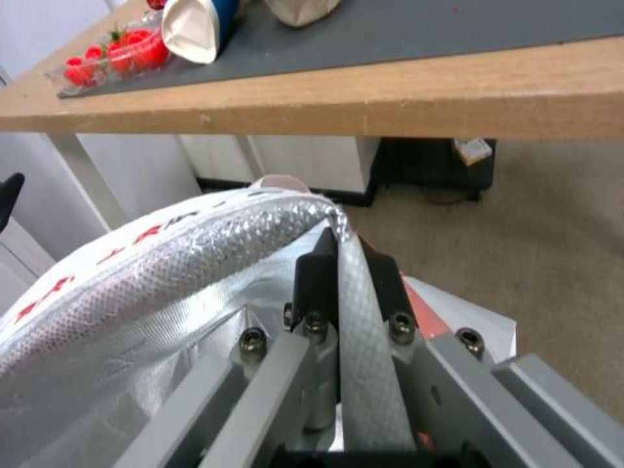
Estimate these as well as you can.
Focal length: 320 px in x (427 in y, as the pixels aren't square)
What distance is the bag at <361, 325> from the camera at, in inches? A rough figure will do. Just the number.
4

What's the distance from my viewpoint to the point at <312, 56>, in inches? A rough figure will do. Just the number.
10

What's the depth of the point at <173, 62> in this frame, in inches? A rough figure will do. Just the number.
15

